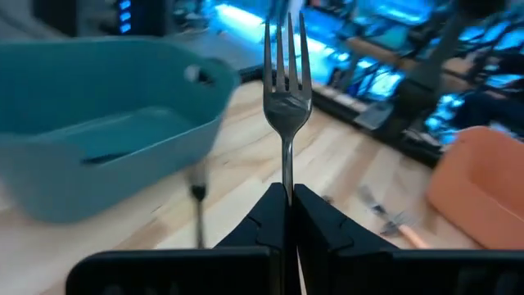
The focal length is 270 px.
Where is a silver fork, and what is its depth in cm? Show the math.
Pixel: (286, 102)
Opposite edges: (264, 108), (311, 108)
Size in pixels = 311 - 264 = 47 px
True size ~ 2.1 cm
Distance from the camera = focal length * true size / size in pixels = 270 * 2.1 / 47 = 12.1 cm
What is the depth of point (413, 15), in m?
3.323
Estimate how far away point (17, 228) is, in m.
0.245
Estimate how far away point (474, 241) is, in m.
0.395
